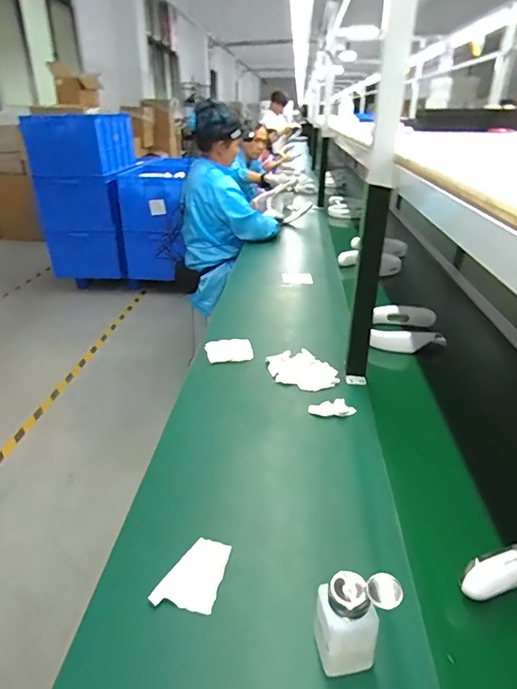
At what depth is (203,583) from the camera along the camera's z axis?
0.549 m

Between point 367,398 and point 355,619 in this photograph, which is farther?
point 367,398

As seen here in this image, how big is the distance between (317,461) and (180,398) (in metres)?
0.310

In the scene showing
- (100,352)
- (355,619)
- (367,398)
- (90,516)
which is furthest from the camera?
(100,352)

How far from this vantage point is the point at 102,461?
1.880 meters

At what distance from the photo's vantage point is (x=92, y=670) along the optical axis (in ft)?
1.532

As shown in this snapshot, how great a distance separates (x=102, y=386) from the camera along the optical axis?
228.9cm

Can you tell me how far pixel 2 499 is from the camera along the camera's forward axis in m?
1.616

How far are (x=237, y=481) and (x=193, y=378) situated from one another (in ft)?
0.994

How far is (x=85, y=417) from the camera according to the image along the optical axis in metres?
2.099

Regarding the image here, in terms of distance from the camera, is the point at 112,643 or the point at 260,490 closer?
the point at 112,643

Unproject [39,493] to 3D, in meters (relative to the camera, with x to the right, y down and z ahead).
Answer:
(-0.794, 0.540, 1.636)

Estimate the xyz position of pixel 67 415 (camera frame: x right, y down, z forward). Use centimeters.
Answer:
(-87.8, 32.7, 207.7)

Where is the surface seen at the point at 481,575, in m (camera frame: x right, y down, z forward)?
(0.260, 0.269, 0.525)

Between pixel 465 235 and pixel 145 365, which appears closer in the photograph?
pixel 465 235

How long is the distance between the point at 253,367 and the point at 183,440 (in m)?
0.276

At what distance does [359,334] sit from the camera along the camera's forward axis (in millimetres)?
945

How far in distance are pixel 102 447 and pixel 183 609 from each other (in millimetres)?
1559

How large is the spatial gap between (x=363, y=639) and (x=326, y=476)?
1.010 ft

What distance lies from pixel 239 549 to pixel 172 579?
3.89 inches

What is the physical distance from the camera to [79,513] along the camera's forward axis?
169.3 centimetres

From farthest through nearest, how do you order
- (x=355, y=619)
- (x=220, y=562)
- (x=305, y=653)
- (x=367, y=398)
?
(x=367, y=398), (x=220, y=562), (x=305, y=653), (x=355, y=619)

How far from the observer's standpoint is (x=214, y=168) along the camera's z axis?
1.935 m
